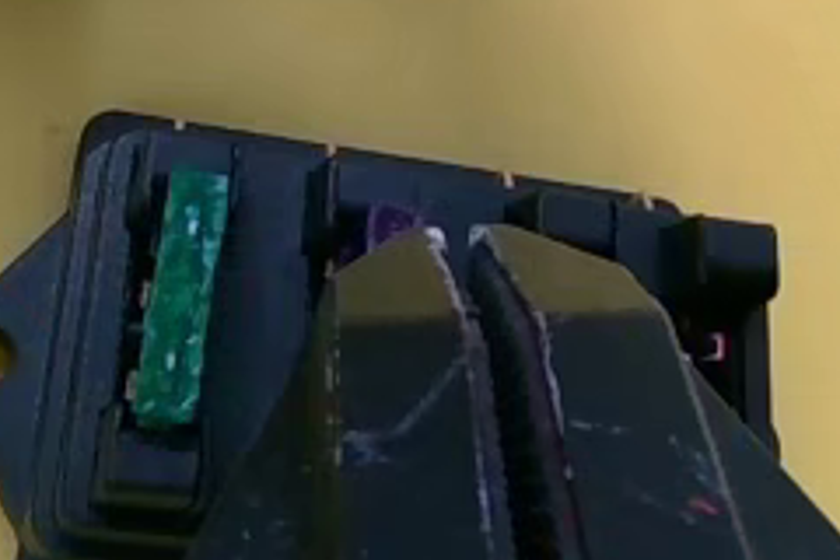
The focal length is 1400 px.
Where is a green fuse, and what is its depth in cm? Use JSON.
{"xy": [194, 215], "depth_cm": 12.6}
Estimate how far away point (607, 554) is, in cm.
6.4
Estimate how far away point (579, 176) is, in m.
0.16
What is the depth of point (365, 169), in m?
0.14
